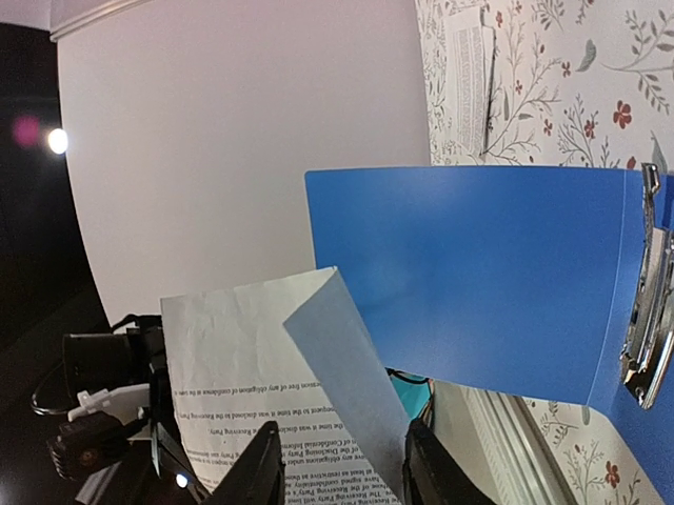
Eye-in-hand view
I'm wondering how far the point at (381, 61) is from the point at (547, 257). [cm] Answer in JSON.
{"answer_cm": 64.6}
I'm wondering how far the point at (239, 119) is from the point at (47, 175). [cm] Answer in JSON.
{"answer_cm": 233.9}
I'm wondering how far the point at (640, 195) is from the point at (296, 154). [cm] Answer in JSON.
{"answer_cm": 69.1}
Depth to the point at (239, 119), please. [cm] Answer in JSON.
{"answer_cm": 73.7}
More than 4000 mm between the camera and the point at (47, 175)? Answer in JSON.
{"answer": false}
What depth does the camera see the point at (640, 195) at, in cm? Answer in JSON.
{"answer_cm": 14.3}
